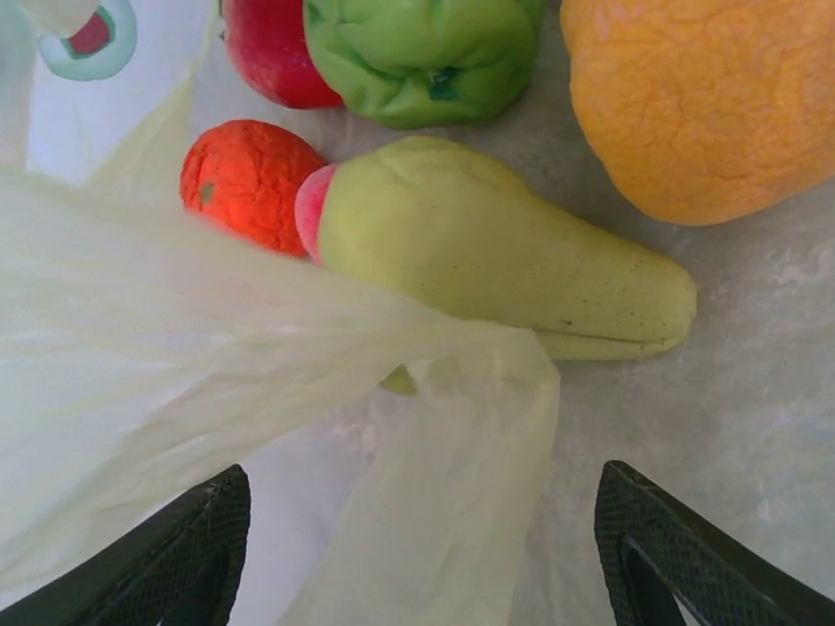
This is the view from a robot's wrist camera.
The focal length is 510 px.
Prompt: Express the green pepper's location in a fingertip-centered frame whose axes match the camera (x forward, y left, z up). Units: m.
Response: (0.036, 0.001, 0.101)

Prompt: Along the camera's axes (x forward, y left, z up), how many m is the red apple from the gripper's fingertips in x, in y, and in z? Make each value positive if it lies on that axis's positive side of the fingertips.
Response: (0.096, 0.057, 0.132)

